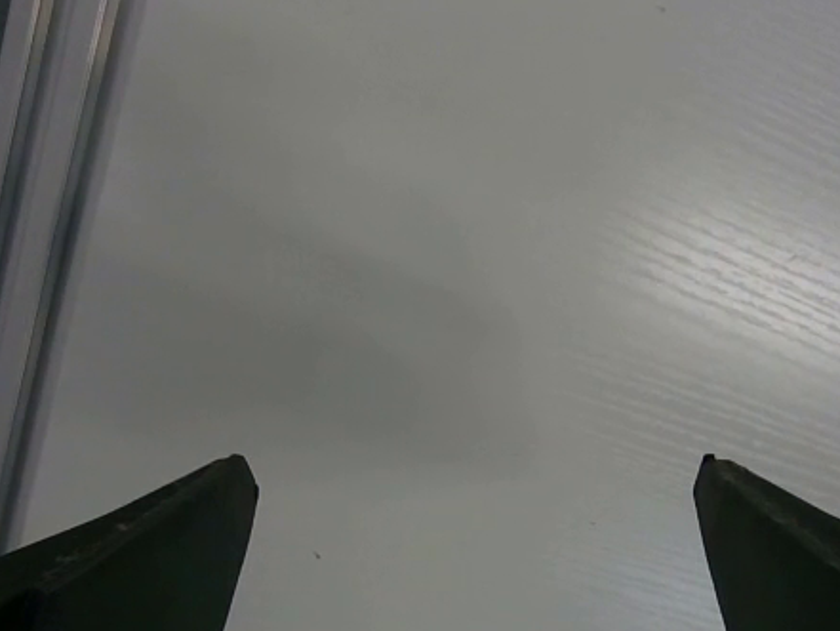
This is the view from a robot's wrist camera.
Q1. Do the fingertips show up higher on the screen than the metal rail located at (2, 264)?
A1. Nope.

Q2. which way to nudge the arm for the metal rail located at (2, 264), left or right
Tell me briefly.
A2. From the hand's current position, the metal rail located at (2, 264) is to the left.

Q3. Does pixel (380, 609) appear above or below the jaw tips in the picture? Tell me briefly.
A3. In the picture, pixel (380, 609) is below the jaw tips.

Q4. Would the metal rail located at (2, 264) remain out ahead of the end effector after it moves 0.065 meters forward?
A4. yep

